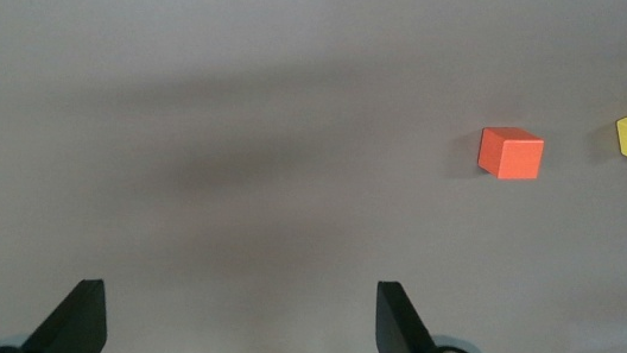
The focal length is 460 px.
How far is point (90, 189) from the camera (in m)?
0.542
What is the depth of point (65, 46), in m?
0.495
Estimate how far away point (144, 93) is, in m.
0.517
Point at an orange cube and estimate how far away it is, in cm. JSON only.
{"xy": [511, 153], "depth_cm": 53.3}
